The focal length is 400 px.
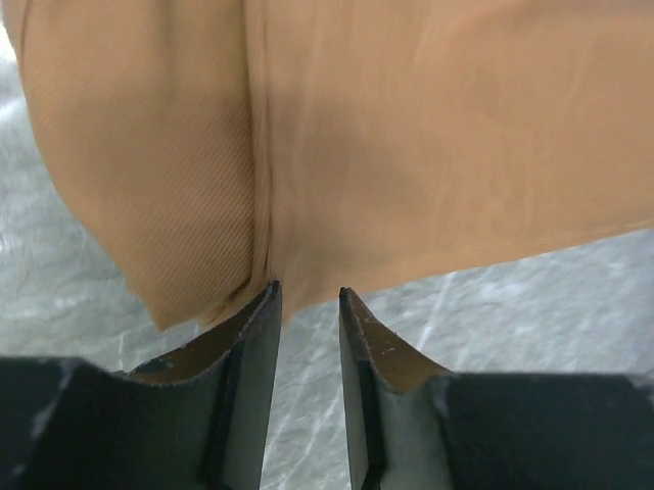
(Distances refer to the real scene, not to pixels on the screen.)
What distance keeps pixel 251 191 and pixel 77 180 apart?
64 millimetres

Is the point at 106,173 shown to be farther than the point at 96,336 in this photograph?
No

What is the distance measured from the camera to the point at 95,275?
161mm

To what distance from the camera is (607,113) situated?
10.20 inches

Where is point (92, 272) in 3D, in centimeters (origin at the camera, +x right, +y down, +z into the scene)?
(-9.4, 1.0, 16.0)

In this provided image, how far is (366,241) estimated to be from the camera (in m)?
0.207

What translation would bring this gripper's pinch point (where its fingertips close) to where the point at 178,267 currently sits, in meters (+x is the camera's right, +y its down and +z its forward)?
(-0.053, -0.010, 0.009)

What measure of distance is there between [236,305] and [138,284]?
0.043 meters

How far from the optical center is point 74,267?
0.157m

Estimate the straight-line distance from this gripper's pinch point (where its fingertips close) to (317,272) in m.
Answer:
0.052

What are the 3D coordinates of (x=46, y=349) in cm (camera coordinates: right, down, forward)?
(-11.3, 4.1, 16.0)

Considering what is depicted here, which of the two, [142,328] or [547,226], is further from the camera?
[547,226]

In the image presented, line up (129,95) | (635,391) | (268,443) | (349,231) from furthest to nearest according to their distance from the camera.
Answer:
(268,443) > (349,231) > (129,95) > (635,391)

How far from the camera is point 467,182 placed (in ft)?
0.754

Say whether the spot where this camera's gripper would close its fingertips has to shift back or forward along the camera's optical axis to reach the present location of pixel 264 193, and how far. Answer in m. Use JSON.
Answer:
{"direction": "forward", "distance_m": 0.021}

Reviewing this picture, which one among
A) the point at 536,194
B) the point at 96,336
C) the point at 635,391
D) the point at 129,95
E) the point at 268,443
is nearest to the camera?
the point at 635,391

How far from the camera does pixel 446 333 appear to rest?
28.6cm

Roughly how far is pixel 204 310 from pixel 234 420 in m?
0.108

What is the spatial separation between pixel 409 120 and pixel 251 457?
0.167m

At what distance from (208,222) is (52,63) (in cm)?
7.2

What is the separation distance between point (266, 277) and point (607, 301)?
1.280 feet

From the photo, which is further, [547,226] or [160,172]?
[547,226]

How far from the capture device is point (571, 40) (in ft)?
0.762

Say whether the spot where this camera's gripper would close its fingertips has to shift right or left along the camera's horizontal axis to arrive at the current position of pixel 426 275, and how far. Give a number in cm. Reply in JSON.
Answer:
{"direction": "right", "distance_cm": 6.6}

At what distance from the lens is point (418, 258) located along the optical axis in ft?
0.757

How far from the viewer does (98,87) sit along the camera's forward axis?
0.440 feet

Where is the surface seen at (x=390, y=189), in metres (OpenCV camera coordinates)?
(0.034, -0.030, 0.206)
